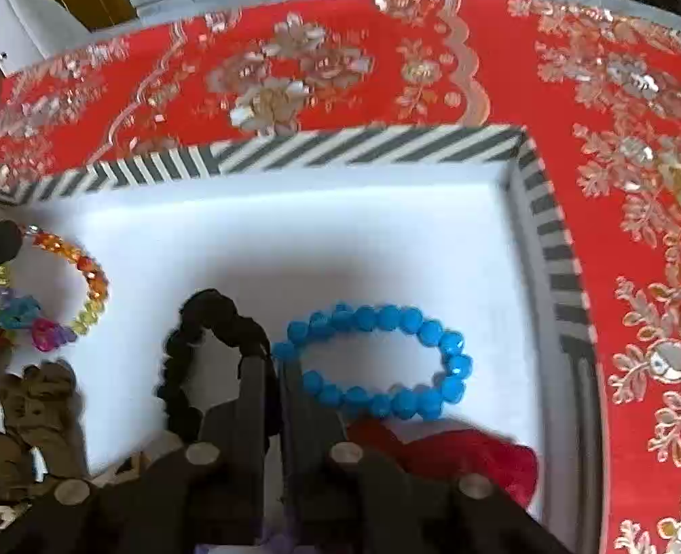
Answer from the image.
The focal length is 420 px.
Under 0.1m from the camera, pixel (377, 72)? Return a boolean. Answer: false
What's the depth of pixel (180, 474) in this frame? Answer: about 0.069m
How far away from the viewer does pixel (404, 153) sit? Answer: about 0.180m
What's the range from the camera to pixel (218, 400)? Answer: about 0.154m
quick q: pixel (212, 58) under 0.66m from the cam? Return a boolean. Answer: true
Depth to pixel (380, 368), please. Answer: about 0.155m
Find the distance between pixel (465, 351) and the camera. Answer: about 0.154m
